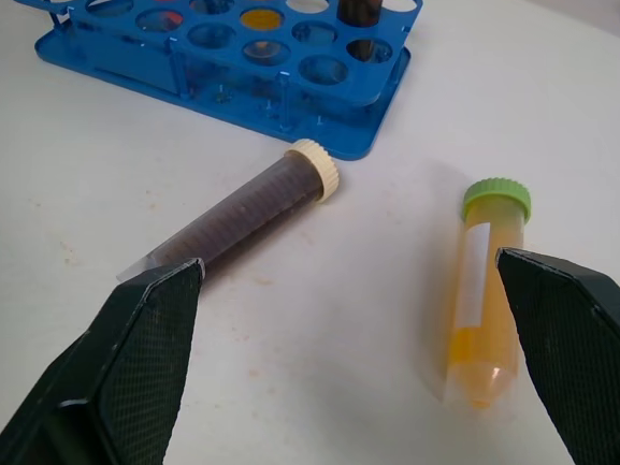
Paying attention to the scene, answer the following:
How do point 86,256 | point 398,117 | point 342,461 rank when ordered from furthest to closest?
point 398,117
point 86,256
point 342,461

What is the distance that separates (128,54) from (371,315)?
0.702 ft

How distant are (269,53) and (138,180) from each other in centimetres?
10.7

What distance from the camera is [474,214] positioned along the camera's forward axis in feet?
0.723

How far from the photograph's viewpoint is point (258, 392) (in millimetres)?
180

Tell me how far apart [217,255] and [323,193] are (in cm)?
6.8

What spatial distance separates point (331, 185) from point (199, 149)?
9.0cm

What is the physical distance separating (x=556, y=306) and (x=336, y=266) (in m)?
0.147

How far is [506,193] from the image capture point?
21.6cm

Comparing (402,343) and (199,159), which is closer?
(402,343)

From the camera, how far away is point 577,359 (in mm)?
70

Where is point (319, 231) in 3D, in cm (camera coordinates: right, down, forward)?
(0.6, 0.0, 23.3)

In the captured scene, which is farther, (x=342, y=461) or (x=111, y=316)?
(x=342, y=461)

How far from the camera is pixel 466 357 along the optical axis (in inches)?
6.53

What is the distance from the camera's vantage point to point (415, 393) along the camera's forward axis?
7.27 inches

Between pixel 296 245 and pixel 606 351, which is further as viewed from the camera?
pixel 296 245

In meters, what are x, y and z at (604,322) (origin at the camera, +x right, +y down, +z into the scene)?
(0.046, 0.014, 0.065)

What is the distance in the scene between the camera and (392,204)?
0.247 meters

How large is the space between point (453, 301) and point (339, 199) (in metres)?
0.085

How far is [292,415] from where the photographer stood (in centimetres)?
17.6

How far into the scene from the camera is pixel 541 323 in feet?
0.267

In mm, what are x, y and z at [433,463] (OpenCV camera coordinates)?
(50, 93, 167)

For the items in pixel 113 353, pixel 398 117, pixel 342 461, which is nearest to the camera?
pixel 113 353
